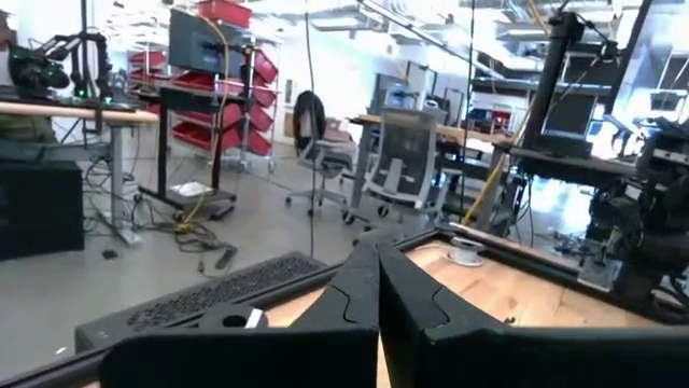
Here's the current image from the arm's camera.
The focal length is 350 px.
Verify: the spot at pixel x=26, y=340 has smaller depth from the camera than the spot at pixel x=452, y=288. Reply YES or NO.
NO

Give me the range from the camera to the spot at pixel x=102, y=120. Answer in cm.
210 cm

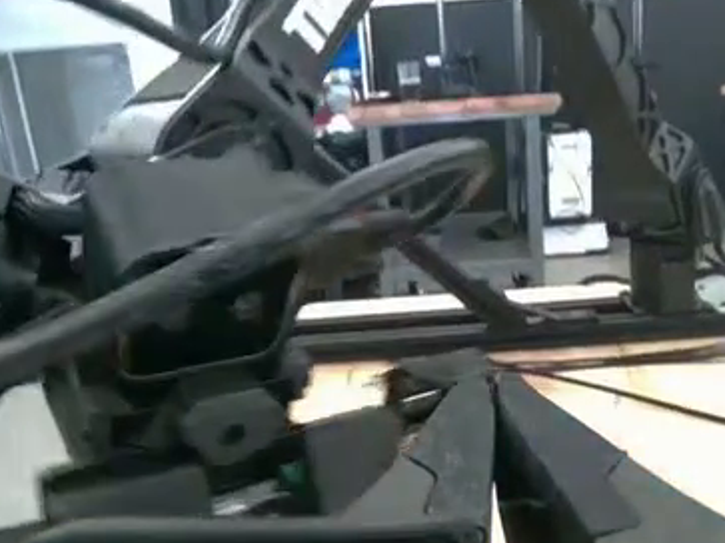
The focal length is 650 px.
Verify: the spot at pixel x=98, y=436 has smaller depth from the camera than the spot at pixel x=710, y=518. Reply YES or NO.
NO

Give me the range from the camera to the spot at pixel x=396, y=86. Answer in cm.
233 cm

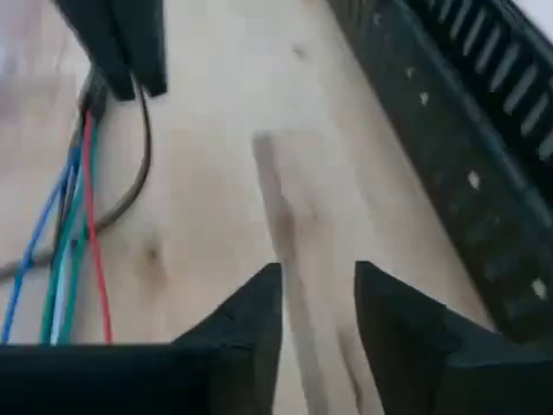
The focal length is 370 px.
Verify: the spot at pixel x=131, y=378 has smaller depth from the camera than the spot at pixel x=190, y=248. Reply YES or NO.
YES

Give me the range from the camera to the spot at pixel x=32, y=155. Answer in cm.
18 cm

